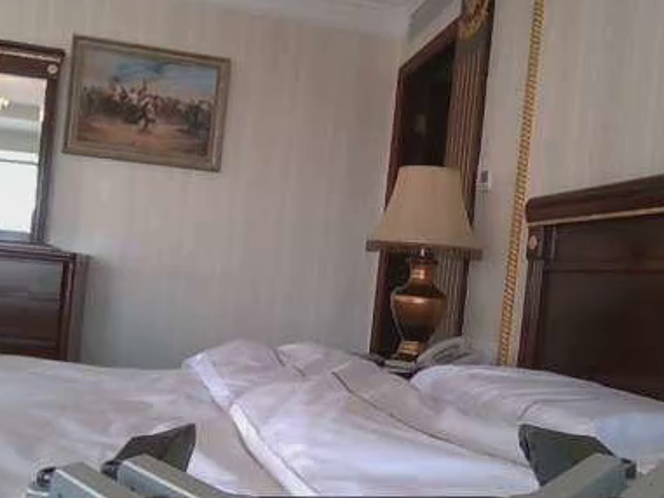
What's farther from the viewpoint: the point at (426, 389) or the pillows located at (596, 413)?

the point at (426, 389)

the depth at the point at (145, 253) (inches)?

142.2 in

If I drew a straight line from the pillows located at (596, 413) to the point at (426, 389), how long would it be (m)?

0.579 m

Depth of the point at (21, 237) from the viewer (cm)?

344.1 cm

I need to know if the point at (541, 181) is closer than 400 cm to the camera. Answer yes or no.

yes

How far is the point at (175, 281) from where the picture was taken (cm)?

364.5 cm

